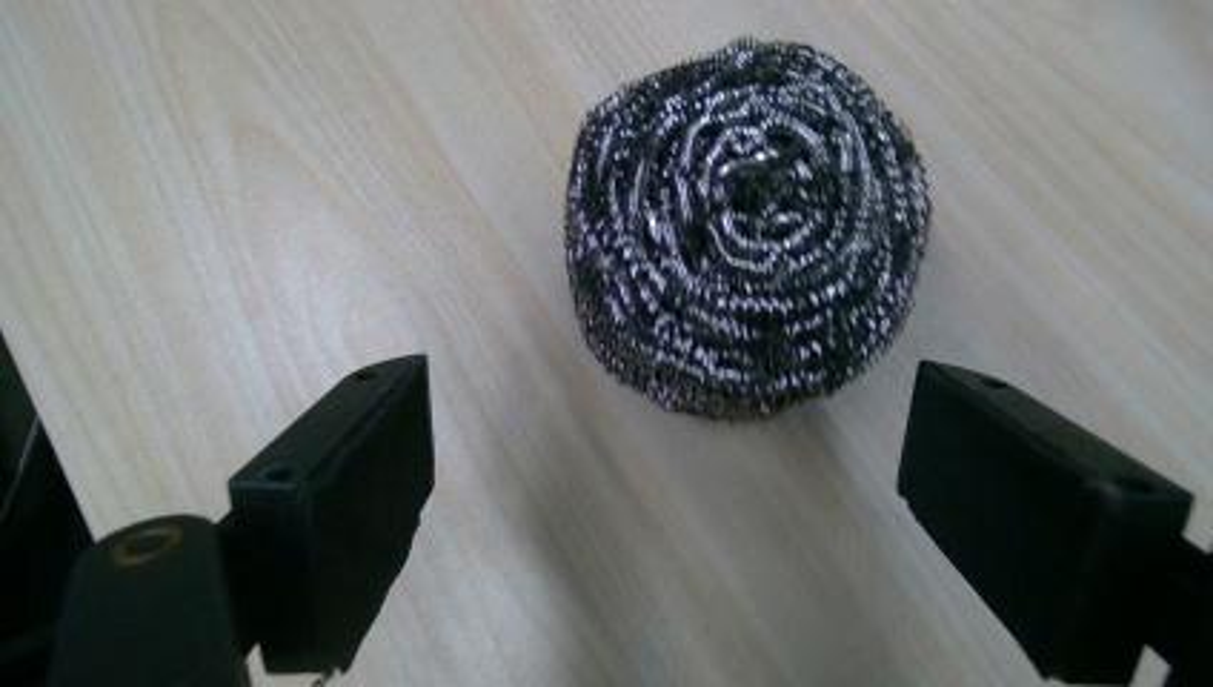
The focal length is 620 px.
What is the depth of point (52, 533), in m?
0.131
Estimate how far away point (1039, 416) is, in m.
0.073
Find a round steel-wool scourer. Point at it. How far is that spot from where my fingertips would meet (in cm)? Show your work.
Where the fingertips would meet: pixel (654, 379), depth ≈ 11.2 cm
Round steel-wool scourer: pixel (748, 213), depth ≈ 9.1 cm
Forward = object depth - fingertip depth = 9.1 - 11.2 = -2.1 cm
Right of the fingertips ≈ 1.2 cm
Down from the fingertips ≈ -2.5 cm
Total distance = sqrt(forward^2 + right^2 + down^2) = sqrt((-2.1)^2 + 1.2^2 + (-2.5)^2) = 3.5 cm
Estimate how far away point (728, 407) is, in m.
0.099
